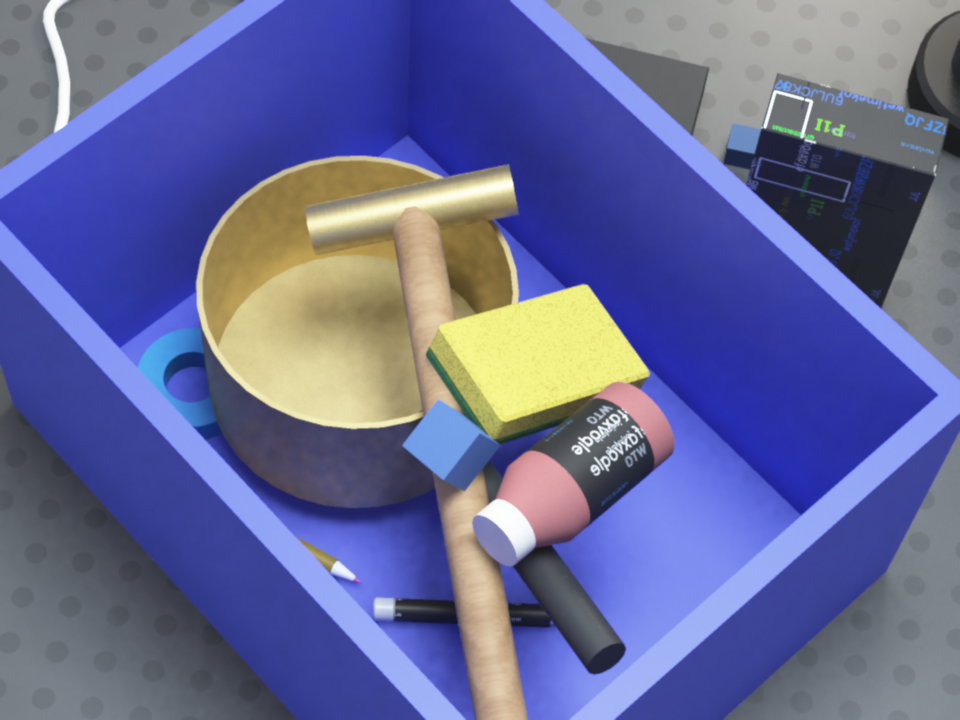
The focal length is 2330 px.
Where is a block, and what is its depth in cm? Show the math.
Position in the image: (741, 146)
Opposite edges: (736, 166), (746, 126)
Apparent span = √((746 − 736)² + (166 − 126)²) = 41 px
Real span ≈ 2.5 cm
Depth = focal length × real span / apparent span = 2330 × 2.5 / 41 = 142.1 cm
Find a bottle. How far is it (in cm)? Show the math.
Position in the image: (575, 473)
Opposite edges: (484, 548), (657, 406)
Apparent span = √((657 − 484)² + (548 − 406)²) = 224 px
Real span ≈ 11.0 cm
Depth = focal length × real span / apparent span = 2330 × 11.0 / 224 = 114.4 cm
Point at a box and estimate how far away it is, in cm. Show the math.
Position in the image: (847, 175)
Opposite edges: (751, 167), (918, 214)
Apparent span = √((918 − 751)² + (214 − 167)²) = 173 px
Real span ≈ 9.2 cm
Depth = focal length × real span / apparent span = 2330 × 9.2 / 173 = 123.9 cm
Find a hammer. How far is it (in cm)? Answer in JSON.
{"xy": [426, 313], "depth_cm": 119.5}
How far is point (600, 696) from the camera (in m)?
1.02
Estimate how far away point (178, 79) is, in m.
1.17
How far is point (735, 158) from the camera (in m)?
1.40
